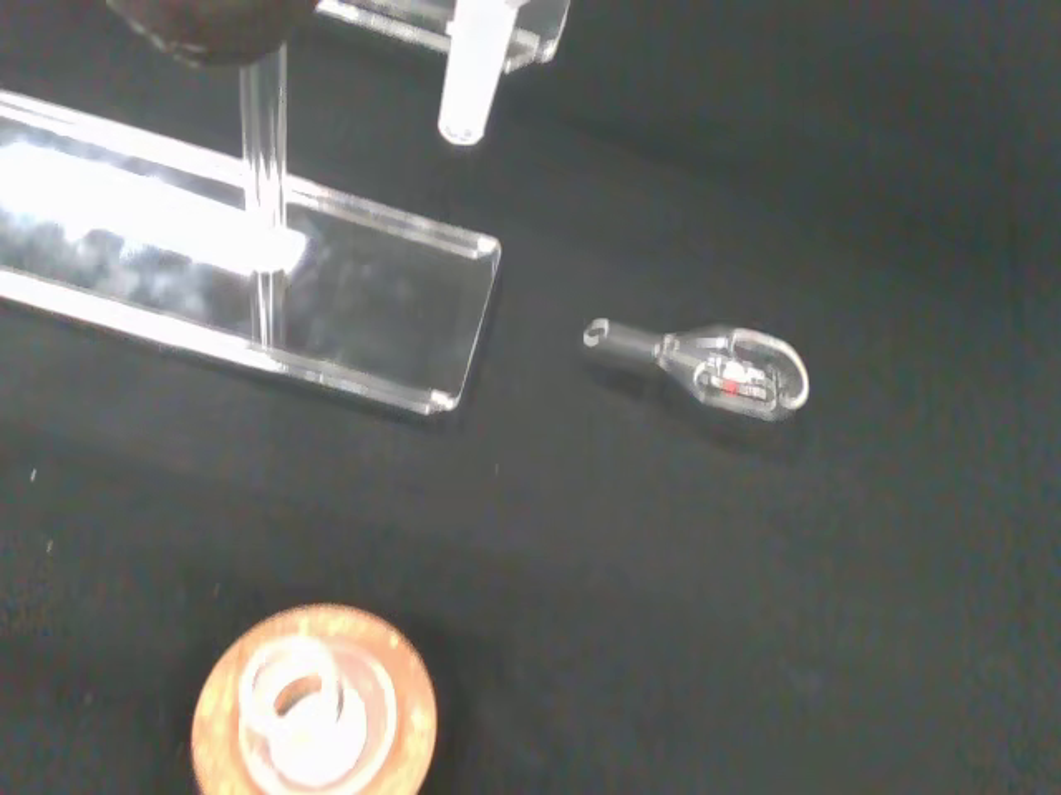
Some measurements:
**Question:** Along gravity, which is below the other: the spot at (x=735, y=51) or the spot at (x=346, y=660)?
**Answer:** the spot at (x=735, y=51)

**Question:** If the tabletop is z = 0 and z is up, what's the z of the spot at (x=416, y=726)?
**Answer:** roughly 3 cm

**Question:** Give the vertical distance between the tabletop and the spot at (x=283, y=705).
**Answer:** roughly 7 cm

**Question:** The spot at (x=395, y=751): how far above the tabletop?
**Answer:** roughly 3 cm

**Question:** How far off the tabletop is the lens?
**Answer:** roughly 38 cm

